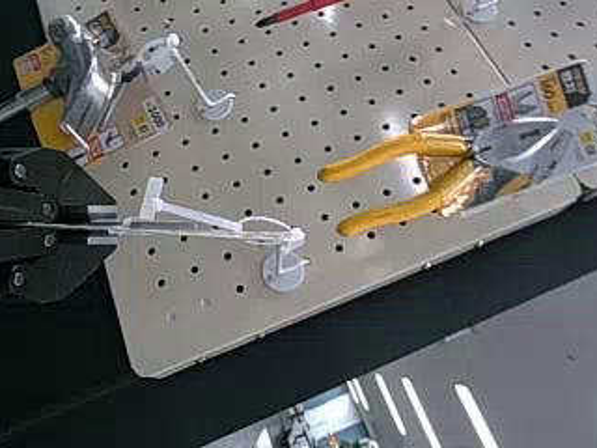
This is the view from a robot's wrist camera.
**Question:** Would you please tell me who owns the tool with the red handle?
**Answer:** I can't tell from the photo.

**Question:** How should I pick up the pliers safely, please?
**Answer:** Hold them by the handles, away from the jaws.

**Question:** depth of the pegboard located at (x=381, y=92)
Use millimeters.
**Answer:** approximately 383 mm

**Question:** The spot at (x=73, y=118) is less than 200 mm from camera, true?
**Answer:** no

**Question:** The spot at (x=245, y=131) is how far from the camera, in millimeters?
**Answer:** approximately 369 mm

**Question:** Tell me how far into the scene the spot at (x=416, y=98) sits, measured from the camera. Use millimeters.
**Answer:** approximately 381 mm

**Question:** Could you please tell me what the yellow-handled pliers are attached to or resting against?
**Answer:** The yellow-handled pliers are on a printed packaging card in front of the pegboard.

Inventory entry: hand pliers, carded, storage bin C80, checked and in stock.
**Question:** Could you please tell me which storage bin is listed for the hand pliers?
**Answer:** Bin C80.

